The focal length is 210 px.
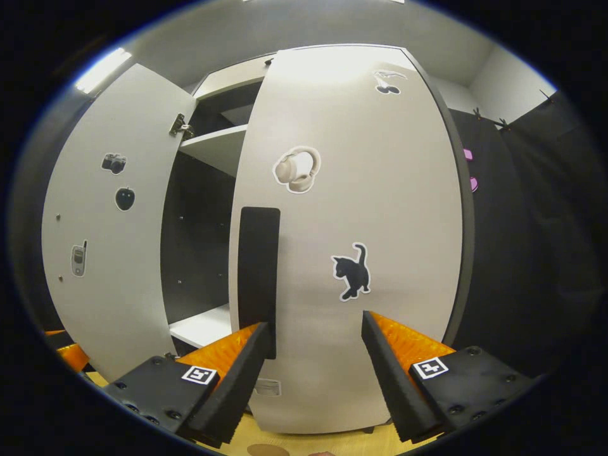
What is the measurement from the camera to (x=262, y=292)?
0.630 ft

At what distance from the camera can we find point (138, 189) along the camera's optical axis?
282mm

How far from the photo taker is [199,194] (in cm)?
47.4

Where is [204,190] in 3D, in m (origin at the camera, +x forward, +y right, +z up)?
(0.493, -0.268, 0.116)

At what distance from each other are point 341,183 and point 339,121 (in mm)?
101

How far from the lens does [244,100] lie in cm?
39.7

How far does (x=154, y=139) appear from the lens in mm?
288

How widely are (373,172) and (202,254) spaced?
491 millimetres

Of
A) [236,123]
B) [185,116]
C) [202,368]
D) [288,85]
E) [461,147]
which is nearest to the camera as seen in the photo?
[202,368]

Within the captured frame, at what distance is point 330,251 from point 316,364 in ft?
0.55

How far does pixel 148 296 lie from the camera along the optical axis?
1.020ft

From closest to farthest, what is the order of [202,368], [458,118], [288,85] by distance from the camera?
[202,368] < [288,85] < [458,118]

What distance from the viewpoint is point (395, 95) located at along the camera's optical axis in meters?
0.21

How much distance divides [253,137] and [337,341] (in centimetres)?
31.2

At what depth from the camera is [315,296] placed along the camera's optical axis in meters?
0.21

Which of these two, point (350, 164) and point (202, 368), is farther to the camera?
point (350, 164)

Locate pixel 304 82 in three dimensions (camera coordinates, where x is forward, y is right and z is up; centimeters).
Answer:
(24.4, -0.2, 26.3)

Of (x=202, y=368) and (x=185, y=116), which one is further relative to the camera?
(x=185, y=116)

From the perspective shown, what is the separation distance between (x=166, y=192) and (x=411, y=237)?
45.7cm

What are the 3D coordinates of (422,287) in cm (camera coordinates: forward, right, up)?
(18.6, 13.0, -7.3)

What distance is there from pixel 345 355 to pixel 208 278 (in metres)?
0.47

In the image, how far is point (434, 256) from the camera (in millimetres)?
187

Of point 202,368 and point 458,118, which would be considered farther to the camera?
point 458,118
